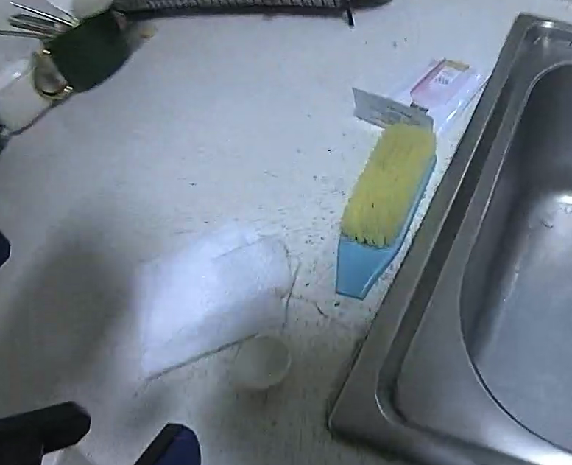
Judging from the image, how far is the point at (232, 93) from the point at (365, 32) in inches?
5.3 inches
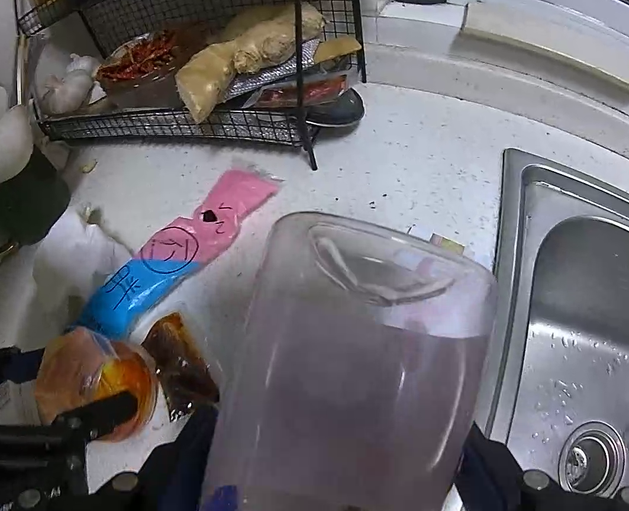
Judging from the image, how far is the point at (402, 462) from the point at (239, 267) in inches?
7.7 inches
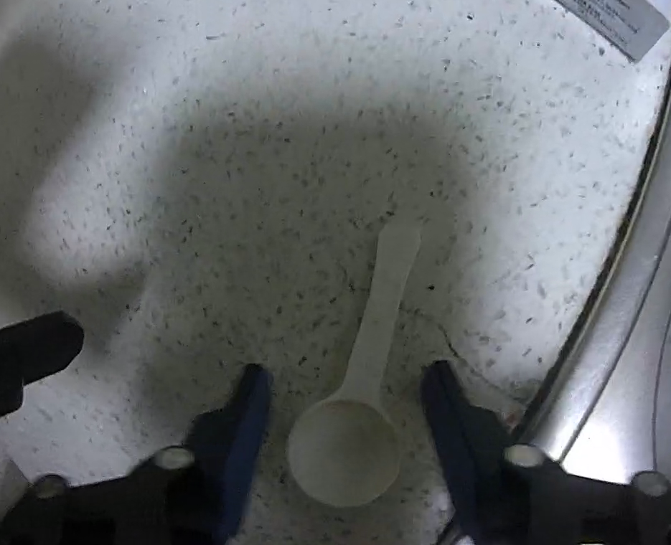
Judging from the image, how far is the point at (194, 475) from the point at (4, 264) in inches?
5.4 inches
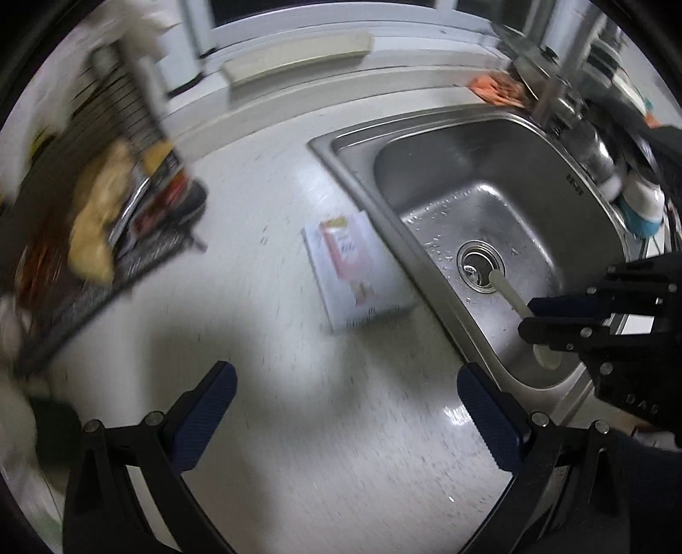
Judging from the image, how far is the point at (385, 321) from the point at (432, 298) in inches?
1.6 inches
